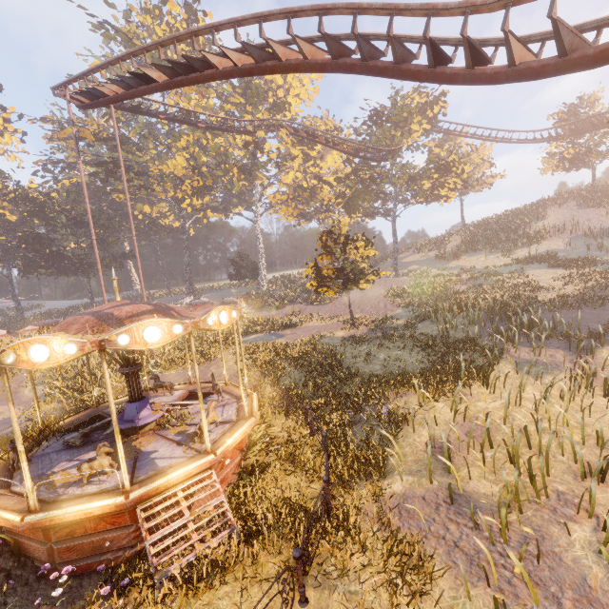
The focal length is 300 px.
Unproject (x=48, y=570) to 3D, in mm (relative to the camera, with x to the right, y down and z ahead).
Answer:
(-5895, 6114, 7000)

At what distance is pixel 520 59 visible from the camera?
627 centimetres

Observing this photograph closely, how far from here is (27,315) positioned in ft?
191

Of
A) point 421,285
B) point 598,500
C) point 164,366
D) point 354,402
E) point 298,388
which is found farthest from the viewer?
point 421,285

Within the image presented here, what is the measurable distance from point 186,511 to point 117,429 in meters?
2.47

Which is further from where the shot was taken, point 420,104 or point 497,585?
point 420,104

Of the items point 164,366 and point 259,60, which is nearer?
point 259,60

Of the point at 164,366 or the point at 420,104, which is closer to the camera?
the point at 164,366

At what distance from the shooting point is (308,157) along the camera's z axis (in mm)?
45094

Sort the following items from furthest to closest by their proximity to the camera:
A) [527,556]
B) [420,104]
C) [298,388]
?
[420,104], [298,388], [527,556]

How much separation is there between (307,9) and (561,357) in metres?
15.4

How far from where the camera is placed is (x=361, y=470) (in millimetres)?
8797

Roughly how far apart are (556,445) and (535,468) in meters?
1.11

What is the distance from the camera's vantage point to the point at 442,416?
33.0 feet

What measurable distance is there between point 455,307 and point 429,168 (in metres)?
22.5

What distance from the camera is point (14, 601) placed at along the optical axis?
6.46m

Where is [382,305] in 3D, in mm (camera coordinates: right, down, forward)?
(6733, 124, 26438)

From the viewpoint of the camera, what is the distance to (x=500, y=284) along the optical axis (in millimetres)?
23312

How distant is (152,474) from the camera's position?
25.0 ft

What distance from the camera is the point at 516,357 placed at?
13.5 m

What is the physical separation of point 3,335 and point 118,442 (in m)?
6.57

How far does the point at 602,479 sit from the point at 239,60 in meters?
15.0

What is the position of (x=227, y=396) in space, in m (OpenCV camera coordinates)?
(-3.07, 3.68, 12.22)
